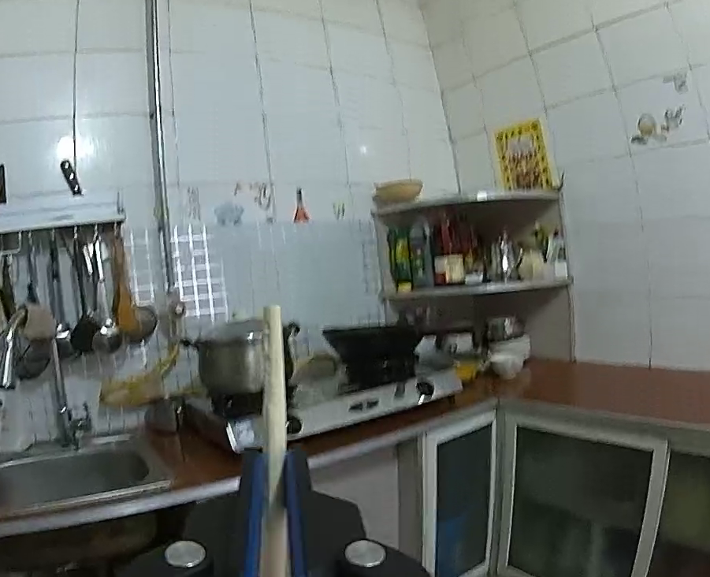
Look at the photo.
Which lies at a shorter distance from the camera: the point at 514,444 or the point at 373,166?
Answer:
The point at 514,444 is closest.
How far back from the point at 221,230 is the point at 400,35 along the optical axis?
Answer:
Something like 58 centimetres.
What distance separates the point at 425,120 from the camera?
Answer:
Close to 214 centimetres.
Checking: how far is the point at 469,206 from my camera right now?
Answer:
About 186 centimetres.
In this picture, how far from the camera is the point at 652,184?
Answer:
It's roughly 146 centimetres from the lens.
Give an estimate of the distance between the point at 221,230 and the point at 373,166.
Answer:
They're about 71 centimetres apart.
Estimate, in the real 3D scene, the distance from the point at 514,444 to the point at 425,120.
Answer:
It comes to 146 centimetres.
